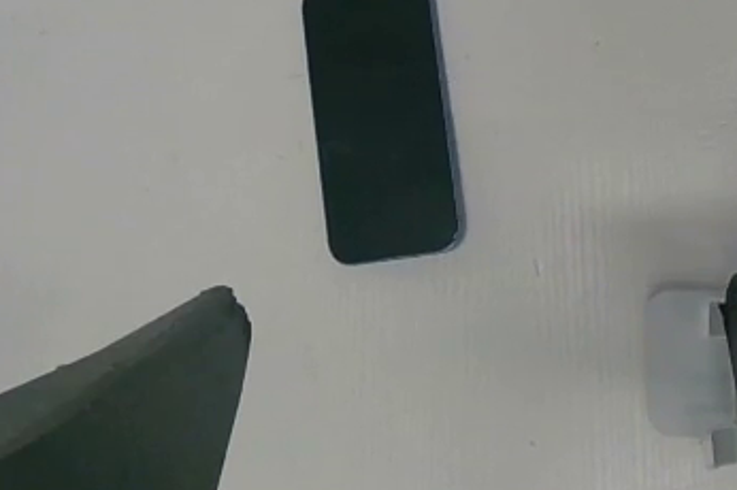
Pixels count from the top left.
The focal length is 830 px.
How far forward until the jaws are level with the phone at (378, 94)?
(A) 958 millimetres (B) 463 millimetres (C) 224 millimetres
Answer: (C)
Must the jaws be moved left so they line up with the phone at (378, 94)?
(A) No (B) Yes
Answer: (B)
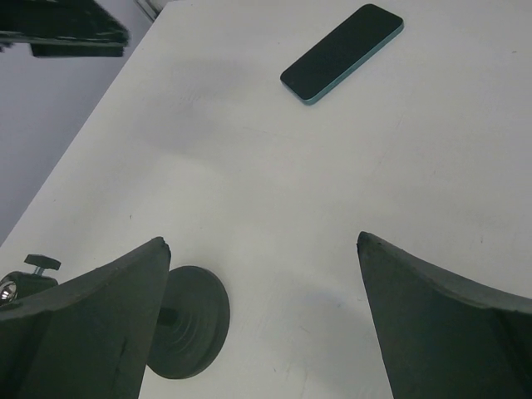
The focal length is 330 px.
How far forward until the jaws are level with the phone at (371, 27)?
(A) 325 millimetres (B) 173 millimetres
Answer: (A)
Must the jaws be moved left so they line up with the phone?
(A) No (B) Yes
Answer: (A)
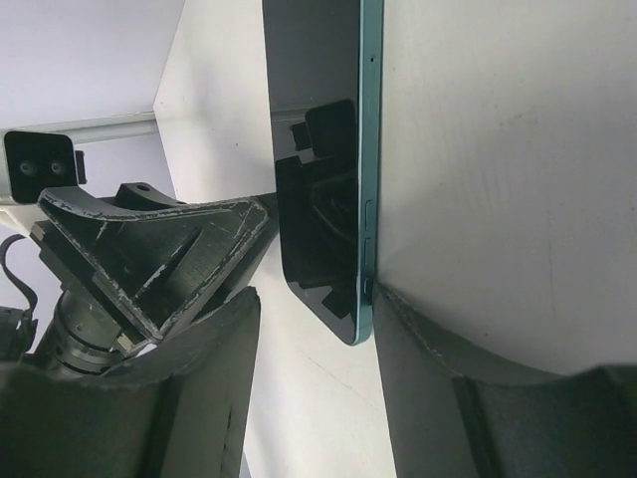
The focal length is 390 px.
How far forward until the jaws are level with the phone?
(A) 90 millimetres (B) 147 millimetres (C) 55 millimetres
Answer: (C)
